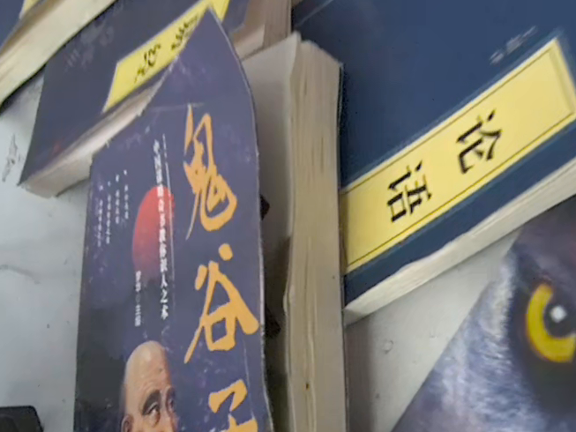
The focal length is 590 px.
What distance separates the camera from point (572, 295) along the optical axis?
15.3cm

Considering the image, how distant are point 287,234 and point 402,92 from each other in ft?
0.20

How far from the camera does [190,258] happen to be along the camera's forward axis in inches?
8.92

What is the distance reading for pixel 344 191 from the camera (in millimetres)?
211

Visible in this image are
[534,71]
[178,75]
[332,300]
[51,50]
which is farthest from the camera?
[51,50]

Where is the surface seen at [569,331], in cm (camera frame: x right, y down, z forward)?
(7.7, 2.9, 15.1)

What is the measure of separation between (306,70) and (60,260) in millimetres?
198

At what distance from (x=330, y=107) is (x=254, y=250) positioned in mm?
57

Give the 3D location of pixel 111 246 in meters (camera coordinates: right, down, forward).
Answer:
(-0.077, 0.014, 0.280)

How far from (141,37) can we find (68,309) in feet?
0.45

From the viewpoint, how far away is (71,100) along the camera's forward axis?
0.34m

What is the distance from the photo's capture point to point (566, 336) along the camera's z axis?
15.1 centimetres

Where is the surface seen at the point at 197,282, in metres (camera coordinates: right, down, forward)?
(-0.032, 0.023, 0.221)

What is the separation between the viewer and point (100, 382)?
0.27m

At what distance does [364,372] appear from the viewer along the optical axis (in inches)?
8.07

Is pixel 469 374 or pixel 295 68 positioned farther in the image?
pixel 295 68

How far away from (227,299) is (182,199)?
47 mm

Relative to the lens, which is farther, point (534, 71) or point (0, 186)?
point (0, 186)

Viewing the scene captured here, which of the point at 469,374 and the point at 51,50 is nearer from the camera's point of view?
the point at 469,374

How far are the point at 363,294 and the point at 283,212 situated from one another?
0.119 ft

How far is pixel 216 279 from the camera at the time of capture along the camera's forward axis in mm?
210

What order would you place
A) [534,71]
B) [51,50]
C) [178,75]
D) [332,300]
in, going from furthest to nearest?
[51,50] > [178,75] > [332,300] > [534,71]

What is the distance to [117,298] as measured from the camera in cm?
27.0
